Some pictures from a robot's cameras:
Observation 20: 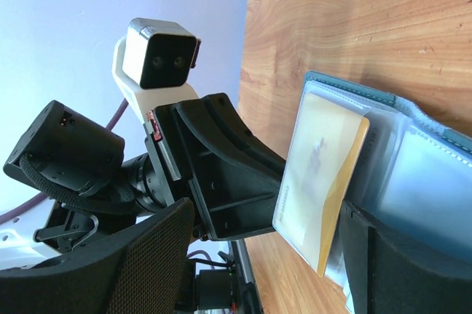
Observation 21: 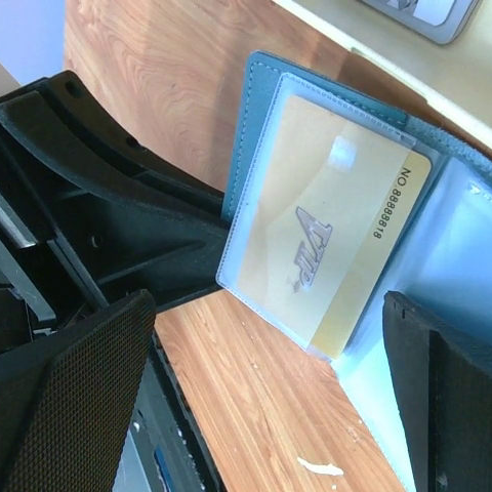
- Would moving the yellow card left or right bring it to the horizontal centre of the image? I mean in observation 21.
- Left.
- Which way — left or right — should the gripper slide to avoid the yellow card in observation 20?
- Left.
